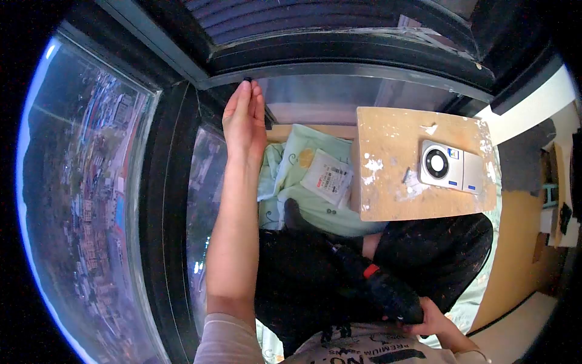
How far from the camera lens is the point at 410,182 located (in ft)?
0.903

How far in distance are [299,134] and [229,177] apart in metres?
0.272

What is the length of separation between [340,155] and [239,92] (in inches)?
14.39

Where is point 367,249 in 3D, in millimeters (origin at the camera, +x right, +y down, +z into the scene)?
(168, 188, 427)

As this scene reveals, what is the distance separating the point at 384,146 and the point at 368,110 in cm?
7.1

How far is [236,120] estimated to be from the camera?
0.275 m

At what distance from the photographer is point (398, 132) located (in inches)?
11.39

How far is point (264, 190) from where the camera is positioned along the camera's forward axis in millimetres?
535

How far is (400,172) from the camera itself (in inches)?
11.11

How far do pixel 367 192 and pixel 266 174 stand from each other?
352 mm

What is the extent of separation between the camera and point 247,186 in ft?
0.944

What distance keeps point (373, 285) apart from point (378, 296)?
46mm

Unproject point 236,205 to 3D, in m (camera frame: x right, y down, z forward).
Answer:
(-0.101, 0.045, 0.277)

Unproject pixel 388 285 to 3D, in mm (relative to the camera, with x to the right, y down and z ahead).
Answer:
(244, 308, 418)

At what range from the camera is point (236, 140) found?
277 mm

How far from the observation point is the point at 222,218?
0.275 m

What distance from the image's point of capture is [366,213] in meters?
0.284
